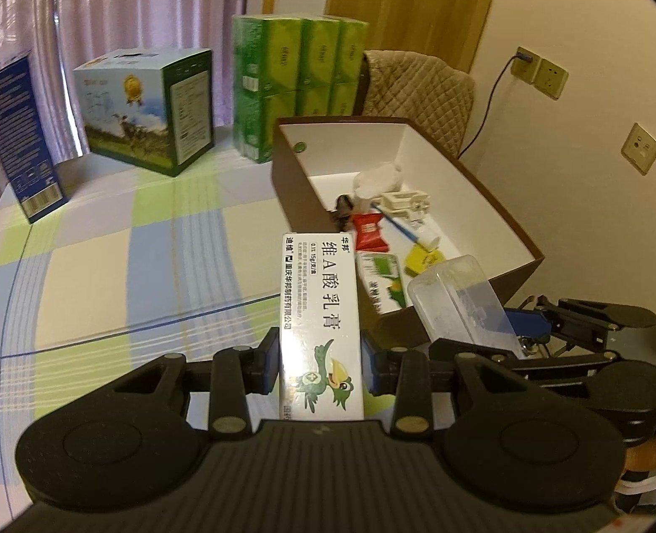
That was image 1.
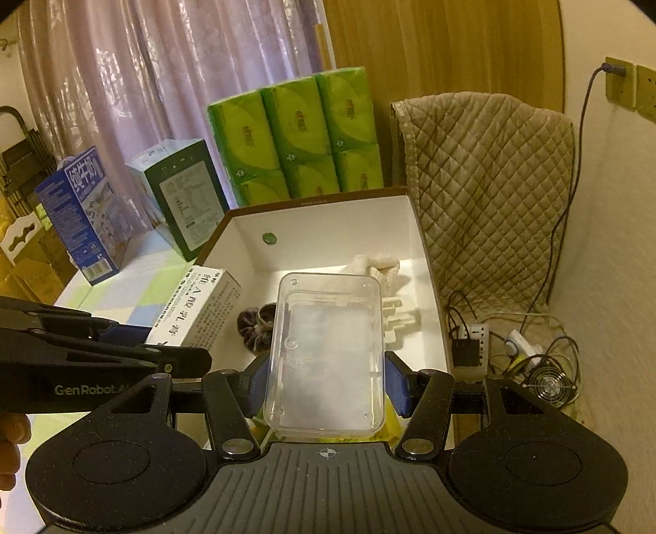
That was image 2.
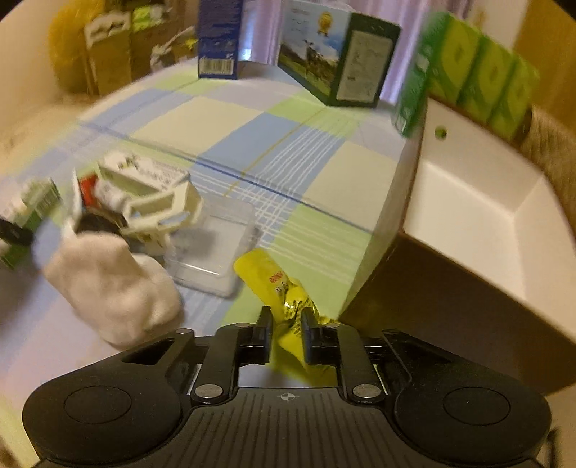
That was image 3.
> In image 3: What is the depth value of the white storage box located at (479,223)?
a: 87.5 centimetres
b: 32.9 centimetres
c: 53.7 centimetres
b
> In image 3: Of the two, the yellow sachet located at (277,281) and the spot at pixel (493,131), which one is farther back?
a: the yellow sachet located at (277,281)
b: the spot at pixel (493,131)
b
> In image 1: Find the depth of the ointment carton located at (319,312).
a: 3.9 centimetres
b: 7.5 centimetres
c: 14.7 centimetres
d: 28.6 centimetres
c
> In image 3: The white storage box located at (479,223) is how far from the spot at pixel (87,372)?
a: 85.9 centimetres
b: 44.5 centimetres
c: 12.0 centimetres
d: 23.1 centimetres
b
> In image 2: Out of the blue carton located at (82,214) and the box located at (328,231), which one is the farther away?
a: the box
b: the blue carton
b
